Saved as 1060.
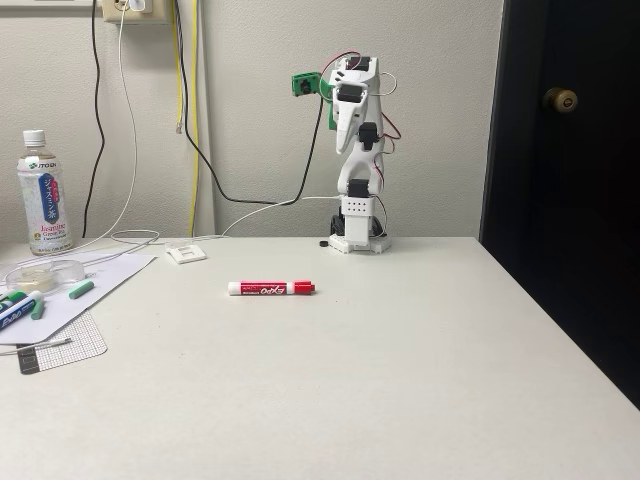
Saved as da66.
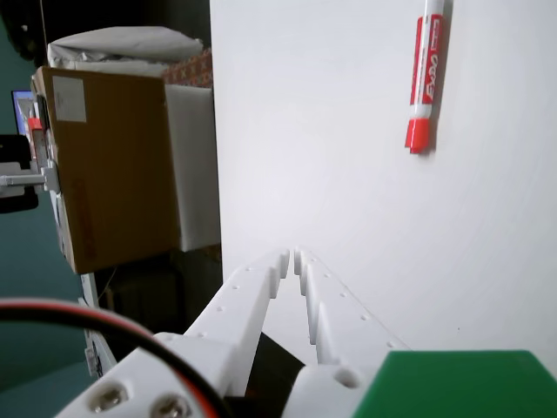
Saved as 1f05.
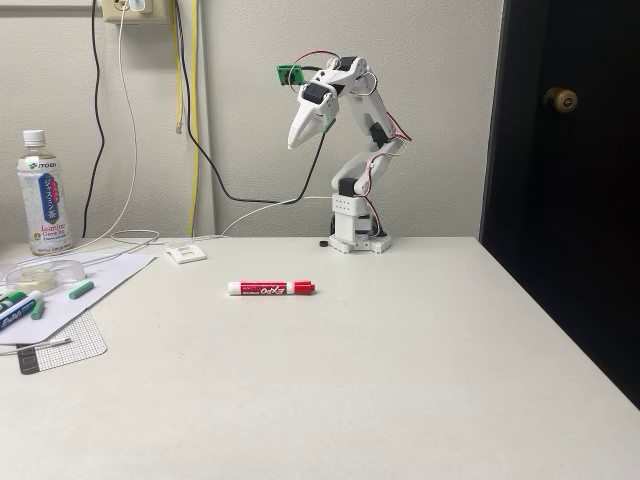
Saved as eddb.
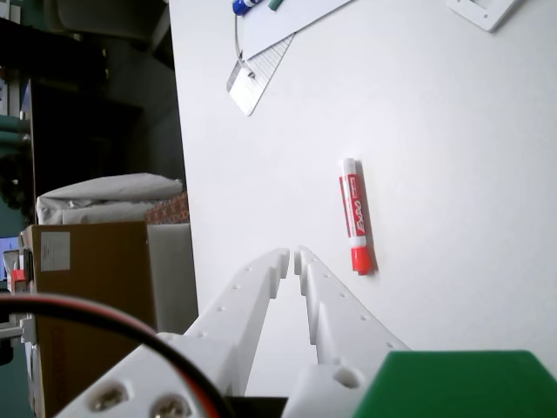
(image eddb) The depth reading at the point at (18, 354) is 2582 mm.
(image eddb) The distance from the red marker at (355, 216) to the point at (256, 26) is 308 mm.
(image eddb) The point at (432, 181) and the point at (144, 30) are 1073 mm apart.
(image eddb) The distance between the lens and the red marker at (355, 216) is 301 mm.
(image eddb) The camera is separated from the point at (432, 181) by 264 mm.
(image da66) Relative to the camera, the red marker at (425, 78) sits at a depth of 237 mm.
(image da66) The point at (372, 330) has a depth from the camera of 83 mm.
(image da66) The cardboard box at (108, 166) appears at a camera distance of 686 mm.
